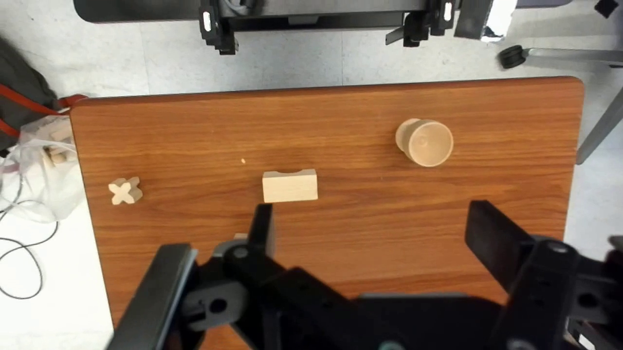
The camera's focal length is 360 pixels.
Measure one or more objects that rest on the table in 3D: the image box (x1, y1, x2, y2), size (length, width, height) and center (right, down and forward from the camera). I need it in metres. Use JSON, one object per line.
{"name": "wooden cup", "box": [395, 119, 454, 167], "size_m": [0.049, 0.044, 0.058], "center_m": [0.116, -0.038, 0.383]}
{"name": "wooden cross-shaped block", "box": [109, 177, 143, 205], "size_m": [0.030, 0.025, 0.025], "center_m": [-0.207, 0.016, 0.403]}

